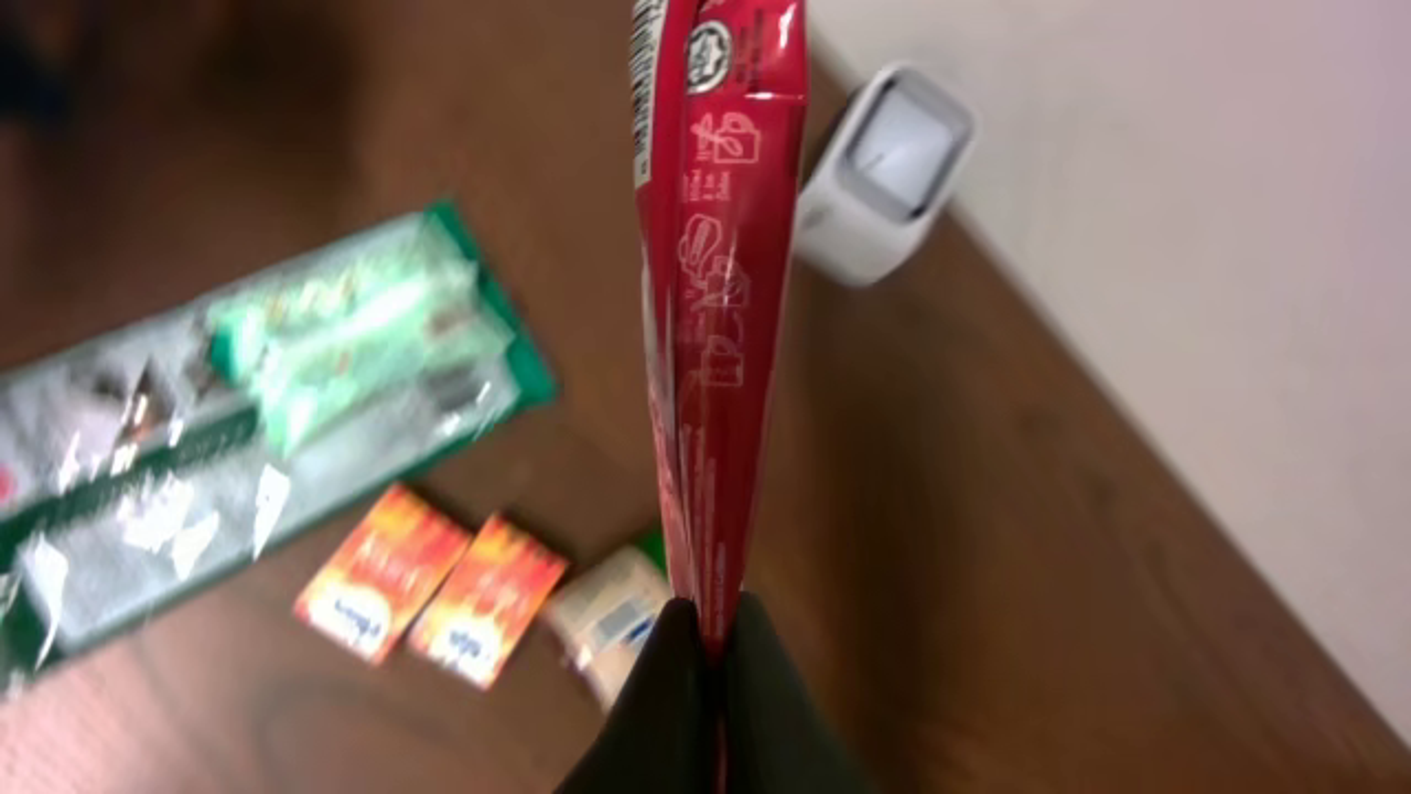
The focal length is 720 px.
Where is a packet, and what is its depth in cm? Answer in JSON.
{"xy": [717, 51], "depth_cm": 8.0}
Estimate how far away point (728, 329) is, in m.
0.081
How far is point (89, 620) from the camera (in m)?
0.336
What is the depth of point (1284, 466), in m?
0.552
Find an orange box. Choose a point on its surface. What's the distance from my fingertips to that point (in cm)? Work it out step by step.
Where the fingertips would meet: pixel (697, 657), depth ≈ 9.5 cm
Orange box: pixel (375, 583), depth ≈ 36.2 cm
Forward = object depth - fingertip depth = 36.2 - 9.5 = 26.7 cm
Right of the fingertips ≈ -16.4 cm
Down from the fingertips ≈ 6.1 cm
Total distance = sqrt(forward^2 + right^2 + down^2) = sqrt(26.7^2 + (-16.4)^2 + 6.1^2) = 31.9 cm
